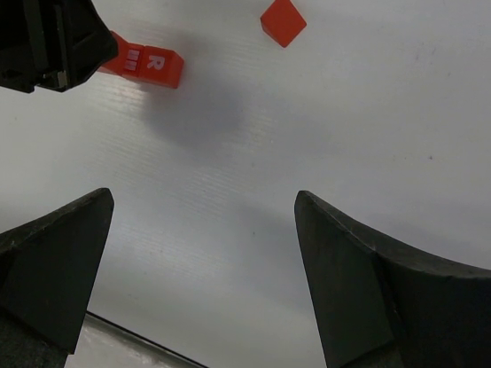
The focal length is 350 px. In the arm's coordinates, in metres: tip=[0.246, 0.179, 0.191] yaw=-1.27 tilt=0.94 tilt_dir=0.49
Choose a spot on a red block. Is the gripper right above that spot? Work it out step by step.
Red block: pixel (283, 22)
Going straight down, the gripper lands at: (257, 183)
Gap right in the image ~ 0.026 m
Gap up in the image ~ 0.142 m
Image right, in the arm's axes = (cos(yaw), sin(yaw)) = (cos(-1.27), sin(-1.27)) = (0.296, -0.955)
Image up, in the arm's axes = (-sin(yaw), cos(yaw)) = (0.955, 0.296)
Move = gap right * image right + gap up * image up = 0.026 * (0.296, -0.955) + 0.142 * (0.955, 0.296) = (0.143, 0.017) m
Goal = tip + move = (0.246, 0.179) + (0.143, 0.017) = (0.389, 0.196) m
Distance to move = sqrt(0.143**2 + 0.017**2) = 0.144 m
Lined up (within 0.02 m)? 0.144 >= 0.02, so no
